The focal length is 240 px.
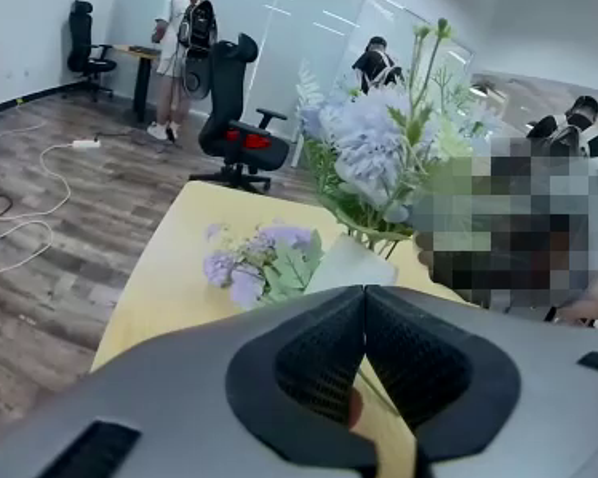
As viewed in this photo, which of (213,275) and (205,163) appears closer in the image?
(213,275)

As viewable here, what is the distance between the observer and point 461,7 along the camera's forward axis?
7.051 ft

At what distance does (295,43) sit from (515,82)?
3.603 metres

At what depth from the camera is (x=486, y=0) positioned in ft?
6.400

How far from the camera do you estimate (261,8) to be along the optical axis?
243.0 centimetres

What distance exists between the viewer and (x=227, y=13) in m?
2.457

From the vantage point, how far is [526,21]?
160.9 cm

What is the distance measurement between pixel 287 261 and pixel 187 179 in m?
2.027

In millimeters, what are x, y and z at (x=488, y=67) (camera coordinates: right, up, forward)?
(3170, 2824, 2572)

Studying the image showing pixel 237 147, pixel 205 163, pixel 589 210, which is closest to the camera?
pixel 589 210

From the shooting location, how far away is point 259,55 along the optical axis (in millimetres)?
2846

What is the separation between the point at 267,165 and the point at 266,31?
2.534 m

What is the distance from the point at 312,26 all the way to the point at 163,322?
3.813 m

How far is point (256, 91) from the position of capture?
125.69 inches

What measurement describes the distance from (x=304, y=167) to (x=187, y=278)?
8.916 ft

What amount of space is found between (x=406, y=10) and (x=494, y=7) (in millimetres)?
1901

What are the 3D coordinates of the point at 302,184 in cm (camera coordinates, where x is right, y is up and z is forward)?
(3.1, 57.2, 256.6)

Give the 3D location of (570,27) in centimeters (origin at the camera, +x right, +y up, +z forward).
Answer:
(353.5, 263.3, 105.7)

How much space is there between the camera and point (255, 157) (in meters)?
1.609

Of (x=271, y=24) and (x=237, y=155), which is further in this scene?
(x=271, y=24)

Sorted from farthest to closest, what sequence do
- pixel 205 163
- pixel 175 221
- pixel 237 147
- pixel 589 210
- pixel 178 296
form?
pixel 205 163
pixel 237 147
pixel 175 221
pixel 178 296
pixel 589 210

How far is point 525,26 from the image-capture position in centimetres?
167.3

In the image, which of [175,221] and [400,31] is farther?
[400,31]
